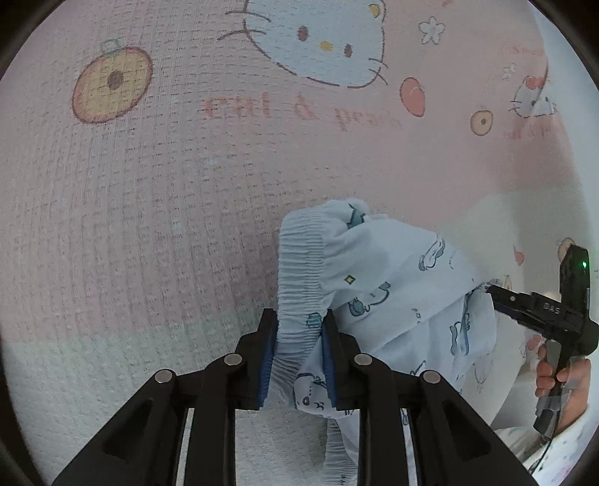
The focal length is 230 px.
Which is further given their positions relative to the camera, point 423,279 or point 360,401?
point 423,279

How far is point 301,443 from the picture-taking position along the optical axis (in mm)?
118

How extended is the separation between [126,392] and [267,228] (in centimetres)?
13.1

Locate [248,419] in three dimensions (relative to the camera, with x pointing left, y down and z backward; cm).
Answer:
(3.0, 10.3, -10.9)

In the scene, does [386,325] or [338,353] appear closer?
[338,353]

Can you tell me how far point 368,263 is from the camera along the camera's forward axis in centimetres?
12.1

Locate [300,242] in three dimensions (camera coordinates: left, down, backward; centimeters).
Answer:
(-0.1, -0.4, -11.2)

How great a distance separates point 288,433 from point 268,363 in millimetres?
81

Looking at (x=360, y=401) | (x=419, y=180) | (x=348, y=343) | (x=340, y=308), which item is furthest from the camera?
(x=419, y=180)

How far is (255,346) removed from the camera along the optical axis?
0.273ft

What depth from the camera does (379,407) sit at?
2.04 inches

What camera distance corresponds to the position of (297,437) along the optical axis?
0.385ft

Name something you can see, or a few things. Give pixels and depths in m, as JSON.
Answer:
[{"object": "small light-blue garment", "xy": [393, 269], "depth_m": 0.128}]

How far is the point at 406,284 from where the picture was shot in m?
0.130

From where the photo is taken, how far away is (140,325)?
0.097m

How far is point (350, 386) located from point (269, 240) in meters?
0.089

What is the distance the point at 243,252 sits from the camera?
12.4 cm
